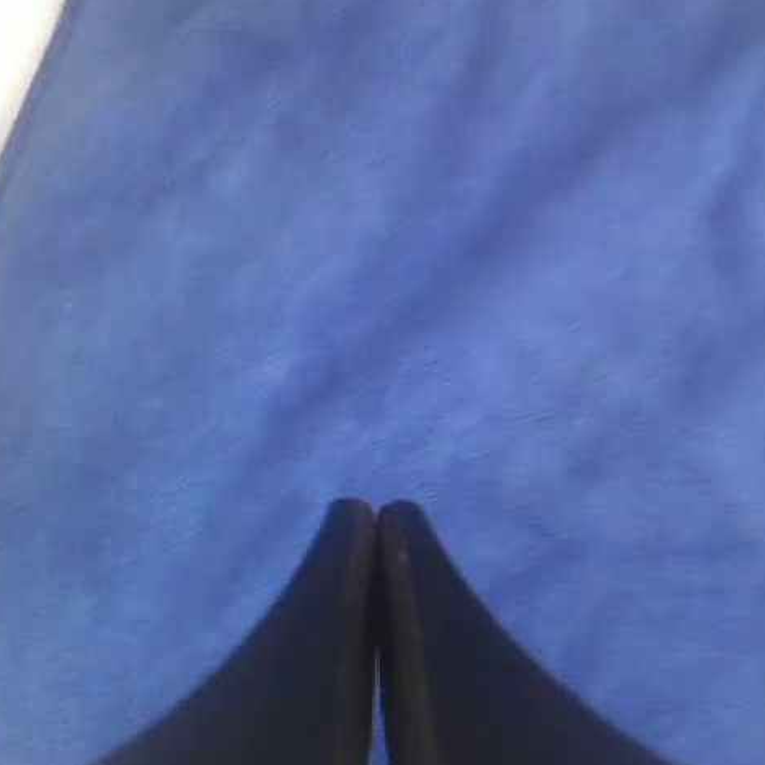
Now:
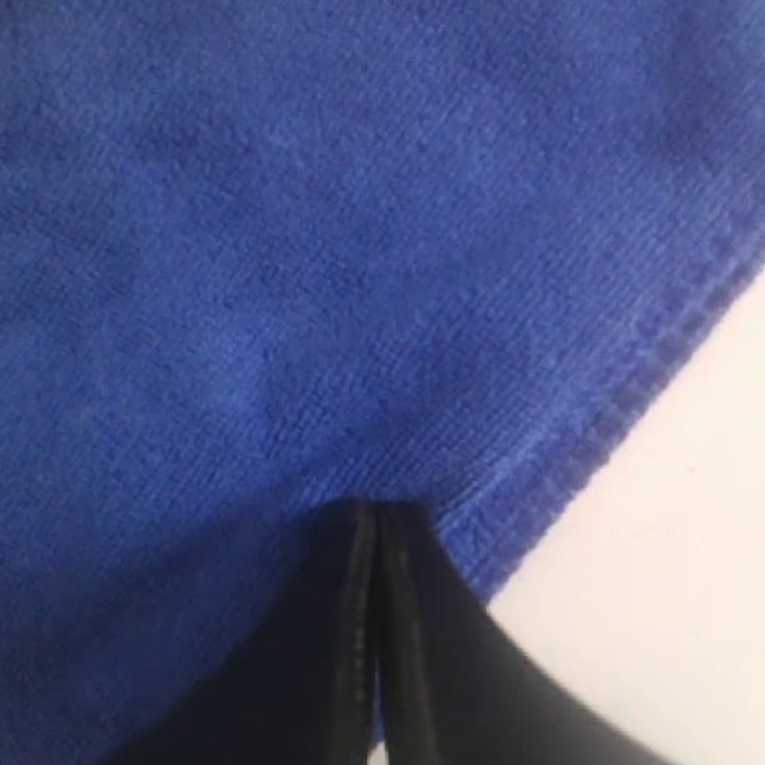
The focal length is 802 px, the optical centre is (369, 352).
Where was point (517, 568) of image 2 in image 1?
out of view
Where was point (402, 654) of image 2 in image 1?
on the gripper
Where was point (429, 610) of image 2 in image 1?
on the gripper
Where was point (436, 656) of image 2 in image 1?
on the gripper
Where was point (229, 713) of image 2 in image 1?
on the gripper
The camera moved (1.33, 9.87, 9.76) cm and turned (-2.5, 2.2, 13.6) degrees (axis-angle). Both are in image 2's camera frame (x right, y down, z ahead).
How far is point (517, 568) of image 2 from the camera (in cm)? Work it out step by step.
Match in image 1: out of view, so can't triangulate
Depth by eye ≈ 11.8 cm
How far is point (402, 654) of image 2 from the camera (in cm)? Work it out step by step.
Match in image 1: it moves with the camera, so can't triangulate
Depth by eye ≈ 7.9 cm
